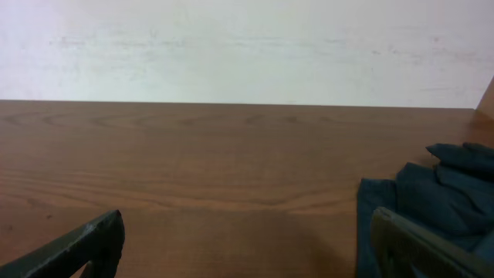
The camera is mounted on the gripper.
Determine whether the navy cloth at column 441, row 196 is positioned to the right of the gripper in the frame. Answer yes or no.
yes
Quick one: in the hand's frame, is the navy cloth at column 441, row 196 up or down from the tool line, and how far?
11.4 cm down
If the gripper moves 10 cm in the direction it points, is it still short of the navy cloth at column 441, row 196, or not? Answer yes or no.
yes
